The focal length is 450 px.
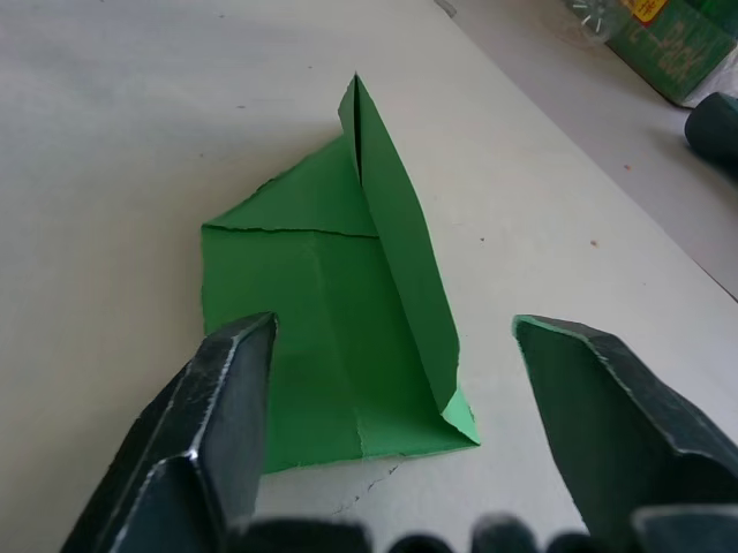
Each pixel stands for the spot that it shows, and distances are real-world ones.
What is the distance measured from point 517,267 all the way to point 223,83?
0.459 ft

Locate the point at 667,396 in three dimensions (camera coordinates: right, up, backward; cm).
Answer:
(4.4, -1.8, -6.5)

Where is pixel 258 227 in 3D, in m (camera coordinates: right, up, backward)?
(-0.034, 0.014, -0.138)

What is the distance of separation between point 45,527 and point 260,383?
0.05 m

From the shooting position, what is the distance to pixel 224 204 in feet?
0.48

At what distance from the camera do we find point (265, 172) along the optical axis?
0.16 meters

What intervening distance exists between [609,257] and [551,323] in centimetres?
13.0

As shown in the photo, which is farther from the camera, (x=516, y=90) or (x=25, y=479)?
(x=516, y=90)

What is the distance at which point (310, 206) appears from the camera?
0.15 meters

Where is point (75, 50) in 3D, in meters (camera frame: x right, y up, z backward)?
(-0.109, 0.083, -0.165)

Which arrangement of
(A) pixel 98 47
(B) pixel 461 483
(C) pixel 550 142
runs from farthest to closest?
(C) pixel 550 142 → (A) pixel 98 47 → (B) pixel 461 483

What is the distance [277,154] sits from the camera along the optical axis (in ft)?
0.55

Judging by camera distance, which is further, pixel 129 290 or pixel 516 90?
pixel 516 90

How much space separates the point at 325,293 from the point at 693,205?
0.25 meters

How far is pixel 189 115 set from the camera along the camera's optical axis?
0.17 meters

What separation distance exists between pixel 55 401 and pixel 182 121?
0.11 meters

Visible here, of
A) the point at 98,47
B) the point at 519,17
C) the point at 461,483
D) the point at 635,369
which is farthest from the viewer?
the point at 519,17

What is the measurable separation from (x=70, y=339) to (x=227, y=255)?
1.75 inches

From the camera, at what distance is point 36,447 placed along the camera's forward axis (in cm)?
9.0

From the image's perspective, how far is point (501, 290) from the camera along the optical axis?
0.16 m

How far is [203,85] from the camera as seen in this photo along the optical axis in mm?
178

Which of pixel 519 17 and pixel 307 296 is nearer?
pixel 307 296

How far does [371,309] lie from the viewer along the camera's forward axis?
131mm
